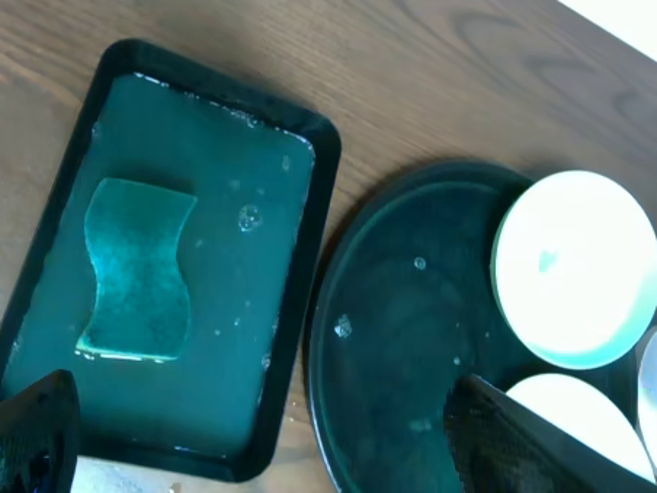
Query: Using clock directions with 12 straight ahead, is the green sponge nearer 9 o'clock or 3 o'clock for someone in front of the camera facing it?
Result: 3 o'clock
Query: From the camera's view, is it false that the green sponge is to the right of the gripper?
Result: yes
